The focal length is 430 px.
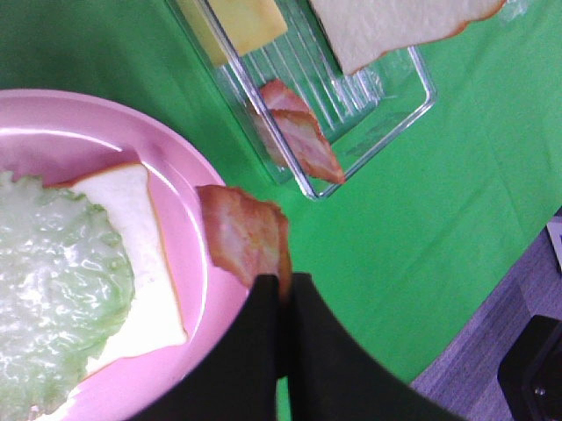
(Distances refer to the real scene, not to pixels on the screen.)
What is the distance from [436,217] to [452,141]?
0.07 meters

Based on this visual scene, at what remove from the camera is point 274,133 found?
0.25m

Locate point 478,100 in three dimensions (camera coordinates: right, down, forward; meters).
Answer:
(0.192, -0.088, 0.422)

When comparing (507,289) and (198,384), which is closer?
(198,384)

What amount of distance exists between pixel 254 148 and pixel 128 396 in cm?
16.8

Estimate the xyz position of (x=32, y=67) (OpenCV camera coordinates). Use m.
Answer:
(-0.128, -0.064, 0.227)

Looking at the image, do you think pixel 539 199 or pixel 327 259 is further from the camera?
pixel 539 199

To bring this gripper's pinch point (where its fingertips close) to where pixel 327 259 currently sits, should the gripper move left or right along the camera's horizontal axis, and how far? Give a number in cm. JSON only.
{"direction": "right", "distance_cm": 3.7}

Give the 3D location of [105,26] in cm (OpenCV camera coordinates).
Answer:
(-9.7, -9.2, 24.4)

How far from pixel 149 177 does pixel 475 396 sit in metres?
1.84

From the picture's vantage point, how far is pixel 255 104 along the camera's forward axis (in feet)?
0.80

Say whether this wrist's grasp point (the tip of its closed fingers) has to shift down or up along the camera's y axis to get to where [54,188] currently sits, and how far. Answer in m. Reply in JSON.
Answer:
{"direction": "up", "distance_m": 0.033}

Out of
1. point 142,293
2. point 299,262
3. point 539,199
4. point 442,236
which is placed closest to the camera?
point 142,293

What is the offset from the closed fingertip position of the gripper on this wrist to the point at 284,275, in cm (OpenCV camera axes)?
(0.2, -0.9, -0.7)

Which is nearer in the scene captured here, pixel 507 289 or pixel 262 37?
pixel 262 37

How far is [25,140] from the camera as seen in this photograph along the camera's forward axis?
0.698 ft

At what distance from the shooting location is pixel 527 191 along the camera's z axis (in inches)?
18.69

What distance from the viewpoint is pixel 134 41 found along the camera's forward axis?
0.25m

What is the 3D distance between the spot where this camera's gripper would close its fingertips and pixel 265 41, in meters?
0.14

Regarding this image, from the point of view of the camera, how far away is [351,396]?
0.212 feet

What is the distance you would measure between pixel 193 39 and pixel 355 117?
0.14 m

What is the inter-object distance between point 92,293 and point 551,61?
521mm

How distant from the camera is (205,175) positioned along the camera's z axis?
0.806 ft

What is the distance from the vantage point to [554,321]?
1.521ft

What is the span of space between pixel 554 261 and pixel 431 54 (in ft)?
6.42

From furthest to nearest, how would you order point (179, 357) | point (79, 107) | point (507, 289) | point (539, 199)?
point (507, 289) → point (539, 199) → point (179, 357) → point (79, 107)

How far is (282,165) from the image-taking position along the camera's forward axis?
280mm
